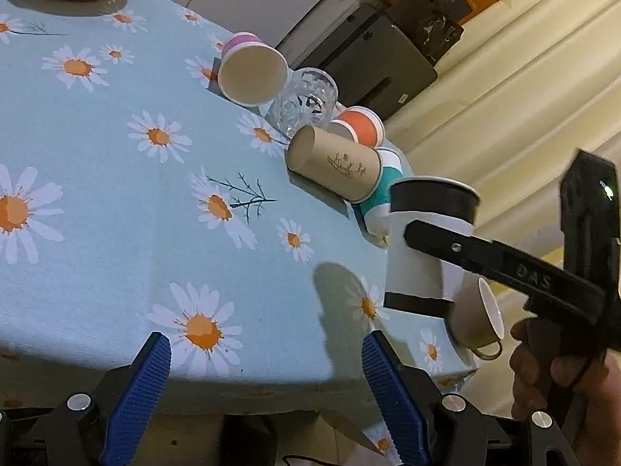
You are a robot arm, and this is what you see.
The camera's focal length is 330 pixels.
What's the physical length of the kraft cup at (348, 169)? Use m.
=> 0.103 meters
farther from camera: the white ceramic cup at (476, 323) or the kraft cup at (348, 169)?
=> the white ceramic cup
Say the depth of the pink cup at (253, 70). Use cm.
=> 31.1 centimeters
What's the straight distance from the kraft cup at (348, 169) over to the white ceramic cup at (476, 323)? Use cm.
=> 28.1 centimeters
